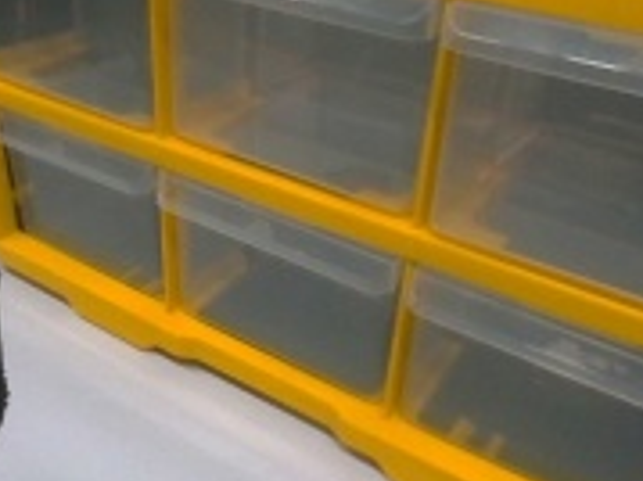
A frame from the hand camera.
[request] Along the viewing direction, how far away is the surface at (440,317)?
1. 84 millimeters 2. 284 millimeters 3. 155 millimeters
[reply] 2
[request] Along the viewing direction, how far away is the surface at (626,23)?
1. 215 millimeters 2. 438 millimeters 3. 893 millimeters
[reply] 1
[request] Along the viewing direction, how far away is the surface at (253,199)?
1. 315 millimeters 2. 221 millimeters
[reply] 1
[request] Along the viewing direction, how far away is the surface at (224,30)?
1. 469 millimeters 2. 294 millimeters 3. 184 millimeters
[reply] 2
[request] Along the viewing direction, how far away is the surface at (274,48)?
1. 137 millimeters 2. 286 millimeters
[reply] 2
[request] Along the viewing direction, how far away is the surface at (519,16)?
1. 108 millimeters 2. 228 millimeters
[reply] 2
